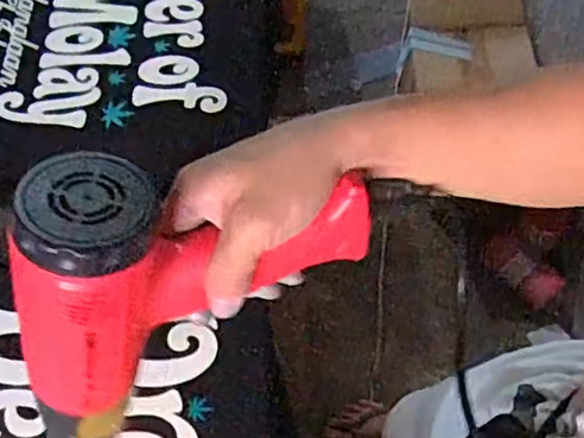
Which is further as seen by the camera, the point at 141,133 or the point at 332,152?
the point at 141,133

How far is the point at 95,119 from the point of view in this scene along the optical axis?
701 millimetres

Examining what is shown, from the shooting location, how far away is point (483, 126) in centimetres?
38.4

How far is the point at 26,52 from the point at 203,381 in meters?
0.44

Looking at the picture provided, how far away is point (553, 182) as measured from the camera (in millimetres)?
415

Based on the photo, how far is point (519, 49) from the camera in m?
1.60

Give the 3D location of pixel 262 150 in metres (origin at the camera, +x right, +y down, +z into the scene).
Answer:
(-0.016, -0.038, 0.360)

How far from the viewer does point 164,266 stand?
36.0 centimetres

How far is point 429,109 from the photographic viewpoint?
0.38m

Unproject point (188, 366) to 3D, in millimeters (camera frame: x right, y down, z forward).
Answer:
(-88, 123, 562)

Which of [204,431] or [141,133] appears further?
[141,133]

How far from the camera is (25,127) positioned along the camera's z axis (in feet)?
2.29

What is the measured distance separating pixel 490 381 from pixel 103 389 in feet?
1.08

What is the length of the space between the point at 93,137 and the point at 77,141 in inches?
0.67

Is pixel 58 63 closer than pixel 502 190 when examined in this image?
No

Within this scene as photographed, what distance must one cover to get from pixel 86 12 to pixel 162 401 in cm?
47.8

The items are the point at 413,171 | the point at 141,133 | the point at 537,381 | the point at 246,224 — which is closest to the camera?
the point at 246,224

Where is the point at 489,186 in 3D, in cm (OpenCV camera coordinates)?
(12.0, -2.0, 41.2)

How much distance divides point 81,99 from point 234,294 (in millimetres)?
442

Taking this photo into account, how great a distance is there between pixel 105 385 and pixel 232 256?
107 mm

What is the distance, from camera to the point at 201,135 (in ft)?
2.29

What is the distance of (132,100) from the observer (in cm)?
71.0

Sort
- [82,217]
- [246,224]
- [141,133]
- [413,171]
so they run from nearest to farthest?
[82,217] → [246,224] → [413,171] → [141,133]
